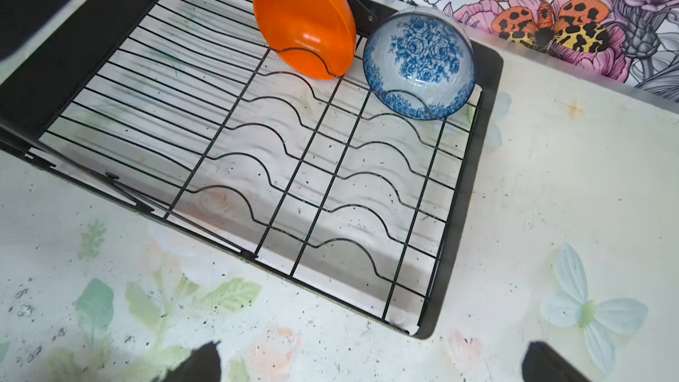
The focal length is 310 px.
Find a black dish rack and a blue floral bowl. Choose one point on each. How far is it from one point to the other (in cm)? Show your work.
Black dish rack: at (270, 160), depth ≈ 33.2 cm
Blue floral bowl: at (417, 51), depth ≈ 34.8 cm
Gap across the image ≈ 19.8 cm
Depth gap = 34.8 − 33.2 = 1.6 cm
Distance = √(gap across the image² + depth gap²) = √(19.8² + 1.6²) = 19.9 cm
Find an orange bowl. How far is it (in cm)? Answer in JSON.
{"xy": [300, 5], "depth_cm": 32.1}
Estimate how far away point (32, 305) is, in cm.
27.0
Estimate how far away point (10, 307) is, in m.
0.27
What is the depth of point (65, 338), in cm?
26.5
